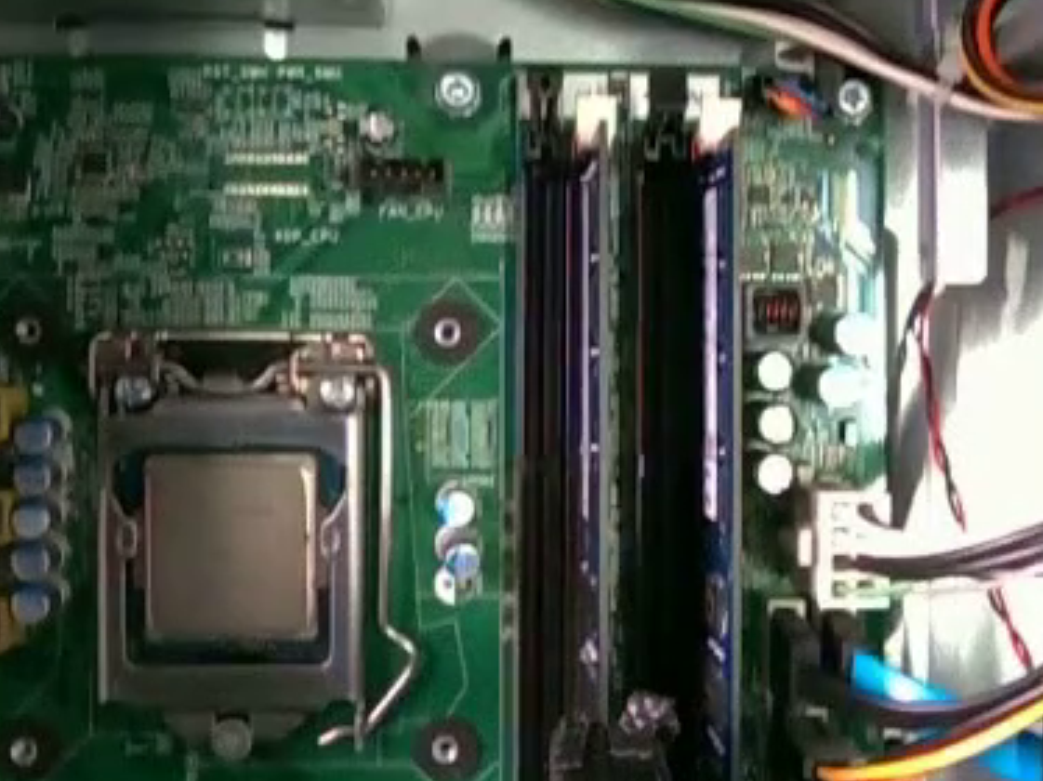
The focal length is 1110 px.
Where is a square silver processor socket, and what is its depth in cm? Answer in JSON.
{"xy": [230, 517], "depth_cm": 19.2}
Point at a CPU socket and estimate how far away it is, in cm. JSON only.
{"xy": [244, 444], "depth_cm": 19.3}
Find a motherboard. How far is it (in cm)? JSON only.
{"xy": [182, 458], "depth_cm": 19.3}
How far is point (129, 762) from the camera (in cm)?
19.6
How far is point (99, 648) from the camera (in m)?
0.191
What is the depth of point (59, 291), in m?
0.197
